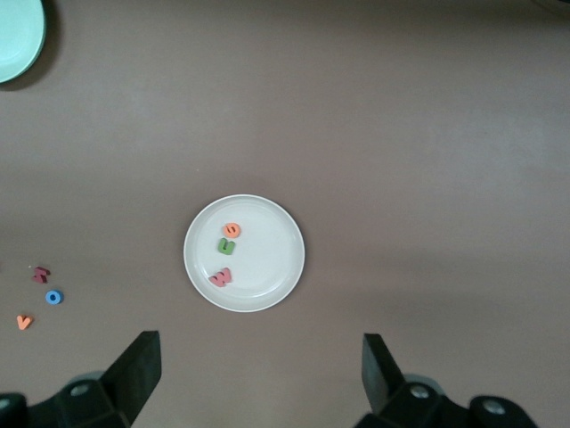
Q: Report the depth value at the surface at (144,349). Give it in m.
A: 0.133 meters
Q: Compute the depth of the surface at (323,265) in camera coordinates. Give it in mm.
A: 593 millimeters
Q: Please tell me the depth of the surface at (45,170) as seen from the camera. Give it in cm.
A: 57.6 centimeters
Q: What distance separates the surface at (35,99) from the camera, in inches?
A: 22.1 inches
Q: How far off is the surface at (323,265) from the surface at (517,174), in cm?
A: 35.7 centimeters
